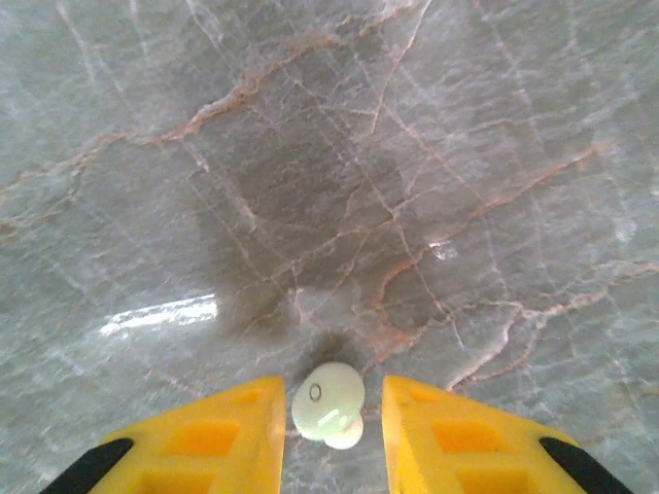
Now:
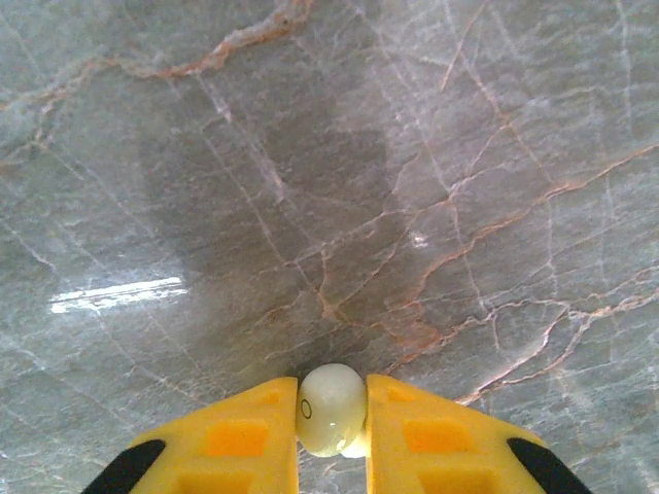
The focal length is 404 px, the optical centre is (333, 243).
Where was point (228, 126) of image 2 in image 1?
[207, 174]
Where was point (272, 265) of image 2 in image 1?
[253, 281]
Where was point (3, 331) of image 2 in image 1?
[50, 343]
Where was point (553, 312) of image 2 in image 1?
[508, 312]
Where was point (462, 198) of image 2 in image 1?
[405, 217]
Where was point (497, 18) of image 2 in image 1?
[408, 74]
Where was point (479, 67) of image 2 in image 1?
[400, 113]
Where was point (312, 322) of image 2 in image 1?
[292, 328]
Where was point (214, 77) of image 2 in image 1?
[193, 140]
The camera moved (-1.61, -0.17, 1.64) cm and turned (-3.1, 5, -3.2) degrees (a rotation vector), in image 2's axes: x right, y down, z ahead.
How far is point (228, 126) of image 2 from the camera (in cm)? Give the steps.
Match in image 1: (207, 174)
Lens distortion: small
Without the rotation = (207, 174) rotated by (3.1, -5, 3.2) degrees = (170, 140)
Parallax in x = 170 − 228 = -58 px
Pixels from centre = 170 − 333 = -163 px
Depth = (focal length × move right − pixels from centre × move ahead) ÷ parallax = (404 × (-1.61) − (-163) × 1.64) ÷ (-58) = (-650.44 − (-267.32)) ÷ (-58) = -383.12 ÷ (-58) = 6.6 cm
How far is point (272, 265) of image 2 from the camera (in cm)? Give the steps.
Match in image 1: (253, 281)
Lens distortion: small
Without the rotation = (253, 281) rotated by (3.1, -5, 3.2) degrees = (215, 254)
Parallax in x = 215 − 272 = -57 px
Pixels from centre = 215 − 333 = -118 px
Depth = (focal length × move right − pixels from centre × move ahead) ÷ parallax = (404 × (-1.61) − (-118) × 1.64) ÷ (-57) = (-650.44 − (-193.52)) ÷ (-57) = -456.92 ÷ (-57) = 8.0 cm
